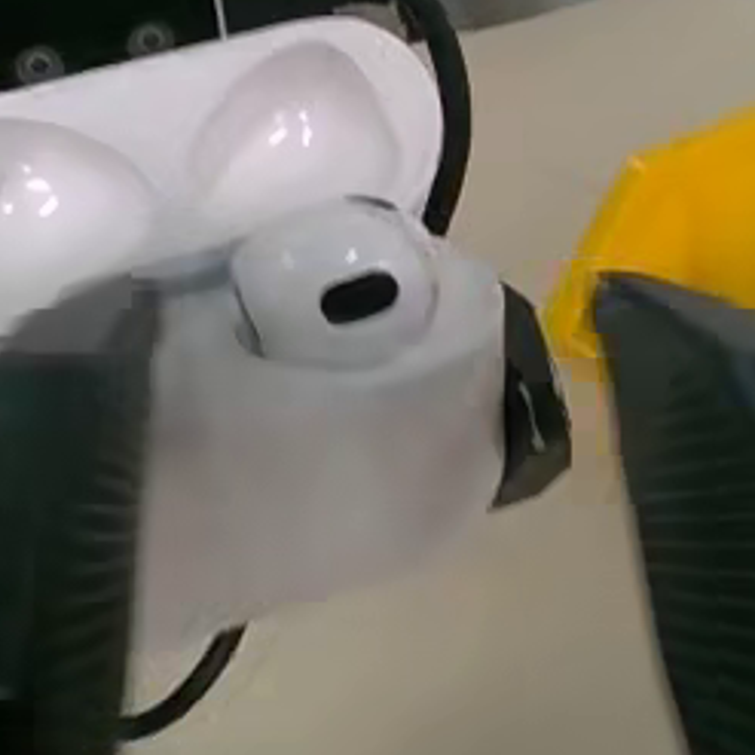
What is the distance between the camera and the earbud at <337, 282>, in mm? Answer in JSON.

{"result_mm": 105}

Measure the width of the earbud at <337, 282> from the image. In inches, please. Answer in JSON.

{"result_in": 0.7}

